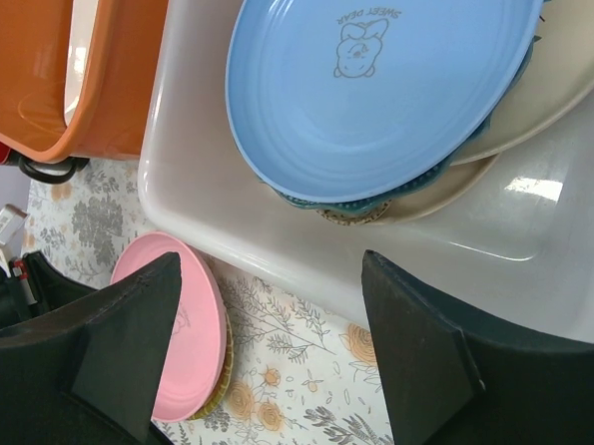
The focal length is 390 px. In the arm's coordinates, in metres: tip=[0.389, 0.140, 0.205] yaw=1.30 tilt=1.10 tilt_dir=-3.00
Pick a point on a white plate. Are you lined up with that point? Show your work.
White plate: at (557, 80)
Spot straight below the gripper: (426, 252)
Offset right in the image ≈ 0.088 m
Offset up in the image ≈ 0.097 m
Image right, in the arm's axes = (cos(yaw), sin(yaw)) = (cos(1.30), sin(1.30)) = (0.267, 0.964)
Image up, in the arm's axes = (-sin(yaw), cos(yaw)) = (-0.964, 0.267)
Move = offset right * image right + offset up * image up = 0.088 * (0.267, 0.964) + 0.097 * (-0.964, 0.267) = (-0.070, 0.111) m
New position = tip + move = (0.389, 0.140) + (-0.070, 0.111) = (0.319, 0.251) m
Distance to move = sqrt((-0.070)^2 + 0.111^2) = 0.131 m
Lined up (within 0.02 m)? 0.131 >= 0.02, so no
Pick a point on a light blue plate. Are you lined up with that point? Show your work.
Light blue plate: at (366, 70)
Spot straight below the gripper: (426, 252)
Offset right in the image ≈ -0.002 m
Offset up in the image ≈ 0.109 m
Image right, in the arm's axes = (cos(yaw), sin(yaw)) = (cos(1.30), sin(1.30)) = (0.267, 0.964)
Image up, in the arm's axes = (-sin(yaw), cos(yaw)) = (-0.964, 0.267)
Move = offset right * image right + offset up * image up = -0.002 * (0.267, 0.964) + 0.109 * (-0.964, 0.267) = (-0.106, 0.027) m
New position = tip + move = (0.389, 0.140) + (-0.106, 0.027) = (0.283, 0.167) m
Distance to move = sqrt((-0.106)^2 + 0.027^2) = 0.109 m
Lined up (within 0.02 m)? 0.109 >= 0.02, so no
